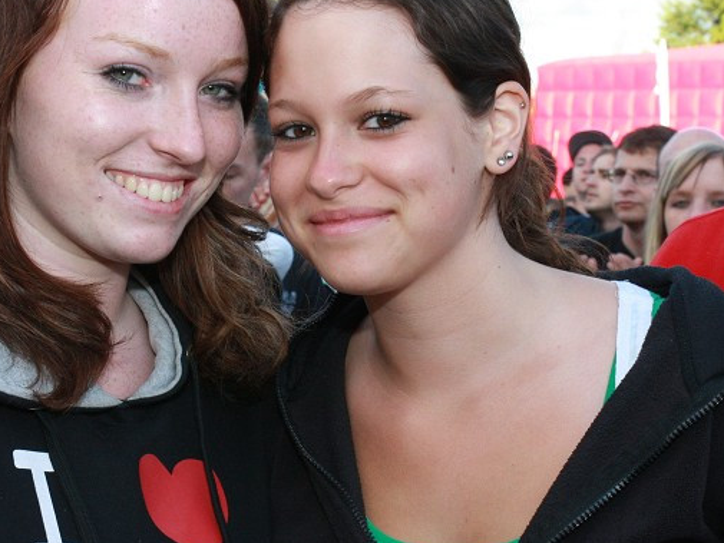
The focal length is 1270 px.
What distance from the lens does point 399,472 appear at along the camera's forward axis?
7.96 feet

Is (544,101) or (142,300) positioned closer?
(142,300)

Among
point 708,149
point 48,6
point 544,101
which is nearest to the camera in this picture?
point 48,6

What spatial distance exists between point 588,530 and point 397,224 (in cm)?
64

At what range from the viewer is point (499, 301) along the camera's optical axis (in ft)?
7.97

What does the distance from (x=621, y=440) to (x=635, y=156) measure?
19.7ft

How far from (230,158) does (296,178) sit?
0.14 metres

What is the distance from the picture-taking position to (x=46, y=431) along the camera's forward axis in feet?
6.86

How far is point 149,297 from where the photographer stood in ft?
8.50

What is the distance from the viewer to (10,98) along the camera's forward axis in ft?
7.14

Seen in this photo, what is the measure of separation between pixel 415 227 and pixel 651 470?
60 cm

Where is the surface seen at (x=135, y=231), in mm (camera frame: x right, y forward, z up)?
(-402, 2237, 71)

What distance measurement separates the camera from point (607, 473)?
84.1 inches

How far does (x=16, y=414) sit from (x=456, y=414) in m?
0.84

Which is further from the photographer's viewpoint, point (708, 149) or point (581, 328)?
point (708, 149)

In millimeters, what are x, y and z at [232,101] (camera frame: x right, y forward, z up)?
(-248, 2441, 328)

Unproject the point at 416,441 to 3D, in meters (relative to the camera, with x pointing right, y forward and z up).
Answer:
(0.11, 2.44, -0.33)

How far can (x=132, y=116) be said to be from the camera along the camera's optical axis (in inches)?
85.5

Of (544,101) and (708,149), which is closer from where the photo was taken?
(708,149)

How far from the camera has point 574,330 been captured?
2.38 m

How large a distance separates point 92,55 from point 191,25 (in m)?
0.19

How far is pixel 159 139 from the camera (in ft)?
7.23

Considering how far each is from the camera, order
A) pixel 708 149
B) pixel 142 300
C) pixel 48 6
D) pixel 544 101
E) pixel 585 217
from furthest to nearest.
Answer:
pixel 544 101
pixel 585 217
pixel 708 149
pixel 142 300
pixel 48 6
